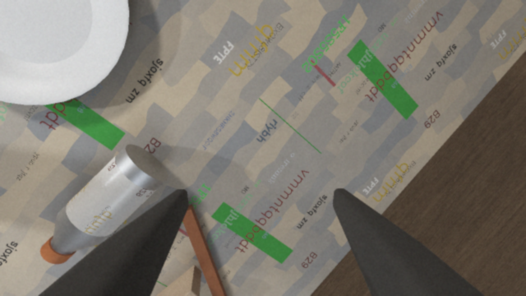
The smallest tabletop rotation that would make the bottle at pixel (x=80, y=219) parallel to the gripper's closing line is 43 degrees.
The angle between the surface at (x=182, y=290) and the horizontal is 89 degrees.
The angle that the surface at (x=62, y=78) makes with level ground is 31 degrees.
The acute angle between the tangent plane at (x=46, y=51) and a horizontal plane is 0 degrees.
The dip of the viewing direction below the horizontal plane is 74 degrees.
